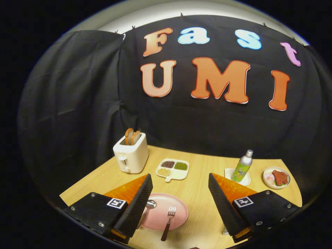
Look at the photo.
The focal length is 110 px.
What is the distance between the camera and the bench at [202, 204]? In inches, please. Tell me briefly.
The camera is separated from the bench at [202, 204] by 12.3 in.
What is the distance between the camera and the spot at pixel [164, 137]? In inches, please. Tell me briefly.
The camera is separated from the spot at pixel [164, 137] by 35.6 in.
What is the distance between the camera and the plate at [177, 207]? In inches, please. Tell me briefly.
The camera is separated from the plate at [177, 207] by 11.9 in.
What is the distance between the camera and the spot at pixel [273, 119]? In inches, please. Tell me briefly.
The camera is separated from the spot at pixel [273, 119] by 18.8 in.
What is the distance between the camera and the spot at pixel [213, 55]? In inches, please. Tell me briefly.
The camera is separated from the spot at pixel [213, 55] by 21.2 in.
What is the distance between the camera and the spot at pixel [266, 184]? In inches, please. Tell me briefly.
The camera is separated from the spot at pixel [266, 184] by 11.6 in.
